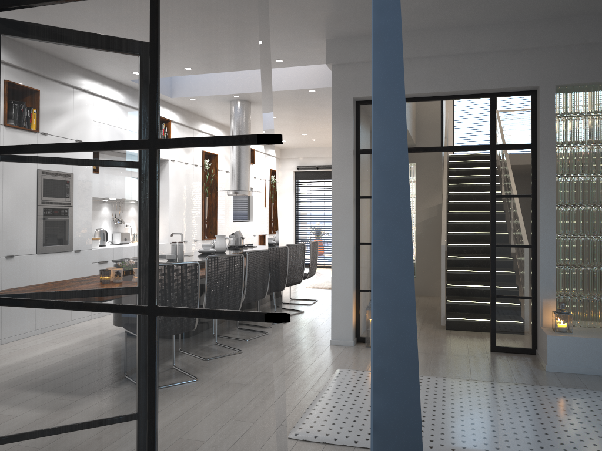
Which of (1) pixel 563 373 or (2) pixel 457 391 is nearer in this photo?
(2) pixel 457 391

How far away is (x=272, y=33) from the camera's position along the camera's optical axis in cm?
552

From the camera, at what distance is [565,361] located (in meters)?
4.70

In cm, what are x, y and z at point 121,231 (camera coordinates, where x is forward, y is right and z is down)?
(163, -56, 6)

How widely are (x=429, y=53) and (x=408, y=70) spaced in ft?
0.88

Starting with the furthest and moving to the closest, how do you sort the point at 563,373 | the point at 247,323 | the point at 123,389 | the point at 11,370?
the point at 563,373 > the point at 11,370 > the point at 123,389 > the point at 247,323

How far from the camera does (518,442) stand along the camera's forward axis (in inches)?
125

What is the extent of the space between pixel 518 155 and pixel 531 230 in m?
0.78

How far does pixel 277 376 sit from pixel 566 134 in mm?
4722

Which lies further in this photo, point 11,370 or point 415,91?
point 415,91

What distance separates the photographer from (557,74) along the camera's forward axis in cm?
511

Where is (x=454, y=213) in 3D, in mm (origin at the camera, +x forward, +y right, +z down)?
(8722, 2573, 27)

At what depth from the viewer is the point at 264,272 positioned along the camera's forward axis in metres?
1.50

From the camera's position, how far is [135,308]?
1612 mm

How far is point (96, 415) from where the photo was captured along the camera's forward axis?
1653mm

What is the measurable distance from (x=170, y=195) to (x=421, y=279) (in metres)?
8.29

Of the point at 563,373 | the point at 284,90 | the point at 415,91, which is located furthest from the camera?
the point at 284,90

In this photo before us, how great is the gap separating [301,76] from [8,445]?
6.87 m

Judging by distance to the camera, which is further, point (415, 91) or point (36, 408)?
point (415, 91)

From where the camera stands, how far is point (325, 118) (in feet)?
33.7

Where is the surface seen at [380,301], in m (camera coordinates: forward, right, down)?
(1.52, 0.23, 0.26)

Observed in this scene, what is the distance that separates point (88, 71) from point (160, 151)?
1.24 ft

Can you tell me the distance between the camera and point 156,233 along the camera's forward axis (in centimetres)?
160
